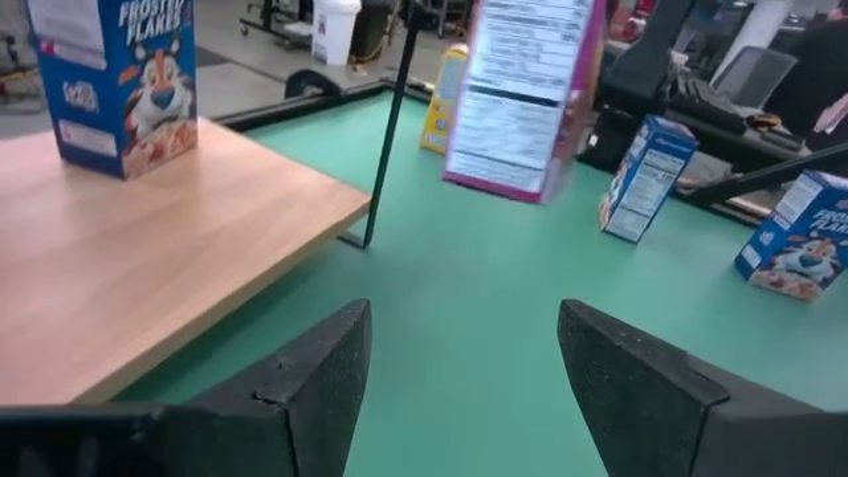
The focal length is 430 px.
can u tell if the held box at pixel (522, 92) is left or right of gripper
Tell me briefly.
Hmm, right.

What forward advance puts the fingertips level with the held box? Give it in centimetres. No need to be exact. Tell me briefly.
Something like 7 cm.

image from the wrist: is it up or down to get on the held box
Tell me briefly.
Up, in the image.

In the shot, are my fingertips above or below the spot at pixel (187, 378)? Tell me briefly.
The fingertips appear above the spot at pixel (187, 378) in the shot.

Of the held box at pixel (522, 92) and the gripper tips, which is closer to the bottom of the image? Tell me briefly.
The gripper tips are nearer the bottom of the image than the held box at pixel (522, 92).

